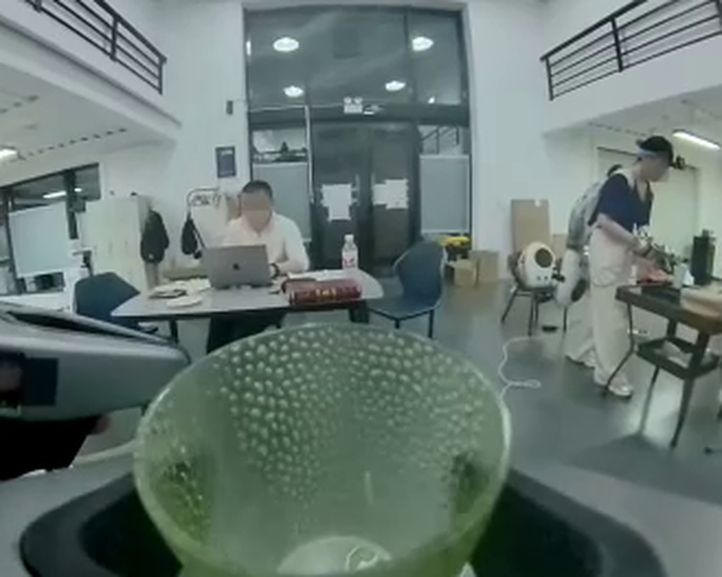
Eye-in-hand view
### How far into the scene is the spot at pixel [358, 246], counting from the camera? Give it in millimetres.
5252 millimetres

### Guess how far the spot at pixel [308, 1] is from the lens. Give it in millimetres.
4171 millimetres

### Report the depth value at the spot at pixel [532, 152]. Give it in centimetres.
498.9 centimetres

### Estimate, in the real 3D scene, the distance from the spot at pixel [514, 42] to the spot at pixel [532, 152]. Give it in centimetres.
187.9 centimetres

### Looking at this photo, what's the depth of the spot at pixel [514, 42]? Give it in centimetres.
456.9 centimetres

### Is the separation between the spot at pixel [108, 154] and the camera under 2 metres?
no

